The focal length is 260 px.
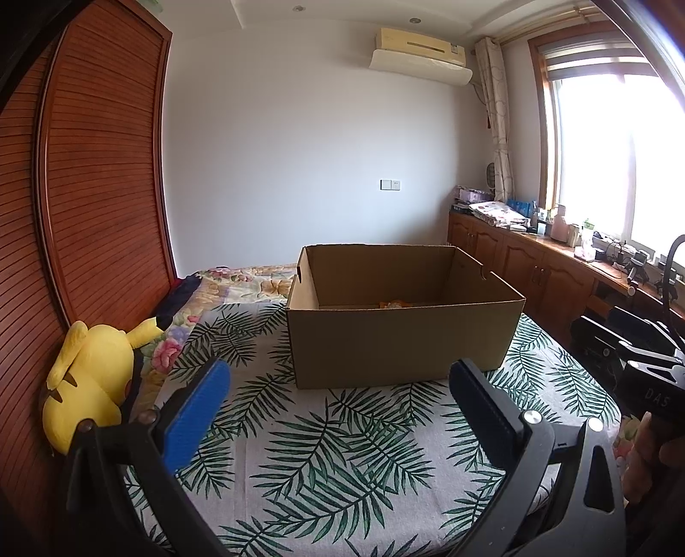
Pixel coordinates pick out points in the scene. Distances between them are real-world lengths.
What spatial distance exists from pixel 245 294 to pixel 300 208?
1.145 meters

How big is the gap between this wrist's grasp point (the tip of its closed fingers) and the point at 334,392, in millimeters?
213

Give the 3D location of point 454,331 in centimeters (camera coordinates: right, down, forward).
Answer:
(13.5, 5.5, 29.1)

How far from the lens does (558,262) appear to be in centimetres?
106.2

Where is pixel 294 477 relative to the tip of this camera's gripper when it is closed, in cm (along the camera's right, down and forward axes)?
(-4.5, 15.3, 7.4)

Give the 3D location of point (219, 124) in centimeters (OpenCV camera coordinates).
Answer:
(-96.7, -127.6, 164.2)

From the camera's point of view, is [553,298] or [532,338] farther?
[553,298]

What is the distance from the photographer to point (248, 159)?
1.812m

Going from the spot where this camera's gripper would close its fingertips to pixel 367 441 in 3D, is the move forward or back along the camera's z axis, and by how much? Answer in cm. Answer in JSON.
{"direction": "forward", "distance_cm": 11.8}

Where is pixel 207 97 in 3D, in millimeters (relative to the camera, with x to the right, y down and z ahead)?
(-1081, -1512, 1519)

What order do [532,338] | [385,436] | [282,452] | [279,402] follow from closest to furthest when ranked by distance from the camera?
[282,452] < [385,436] < [279,402] < [532,338]

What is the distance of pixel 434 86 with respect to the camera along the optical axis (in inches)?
67.11

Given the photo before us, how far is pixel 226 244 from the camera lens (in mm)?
2065

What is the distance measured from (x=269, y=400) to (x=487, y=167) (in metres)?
2.616

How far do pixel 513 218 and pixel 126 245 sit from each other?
2.201 meters

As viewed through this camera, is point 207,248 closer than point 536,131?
No

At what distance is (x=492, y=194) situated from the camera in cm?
190.1

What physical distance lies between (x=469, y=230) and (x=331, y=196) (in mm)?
1155

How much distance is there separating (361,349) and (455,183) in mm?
2295

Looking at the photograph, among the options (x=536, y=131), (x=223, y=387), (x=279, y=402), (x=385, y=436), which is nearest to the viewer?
(x=223, y=387)

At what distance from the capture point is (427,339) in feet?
0.961

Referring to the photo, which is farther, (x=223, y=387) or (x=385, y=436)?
(x=385, y=436)

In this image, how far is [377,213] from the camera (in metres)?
2.145

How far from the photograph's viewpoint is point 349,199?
81.32 inches

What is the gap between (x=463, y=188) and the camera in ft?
6.678

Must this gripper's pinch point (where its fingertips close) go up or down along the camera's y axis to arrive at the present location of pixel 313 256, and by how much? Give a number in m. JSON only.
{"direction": "up", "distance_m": 0.087}

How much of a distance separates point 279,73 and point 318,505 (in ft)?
7.756
